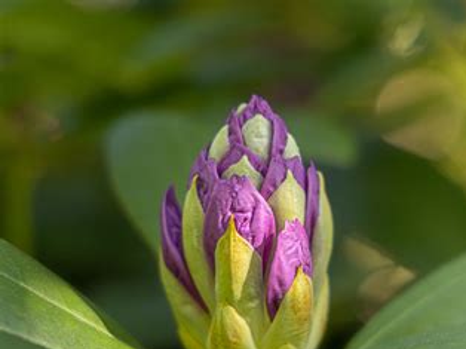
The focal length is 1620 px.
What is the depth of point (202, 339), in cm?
28.7
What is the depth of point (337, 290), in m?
0.400
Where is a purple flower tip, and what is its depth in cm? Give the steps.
Pixel: (175, 244)
Edges: (166, 190), (204, 309)
Size in the image = sqrt((204 - 166)^2 + (309 - 190)^2) = 125 px
True size: about 2.2 cm
Distance = focal length * true size / size in the image = 1620 * 2.2 / 125 = 28.5 cm
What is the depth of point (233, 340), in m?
0.275
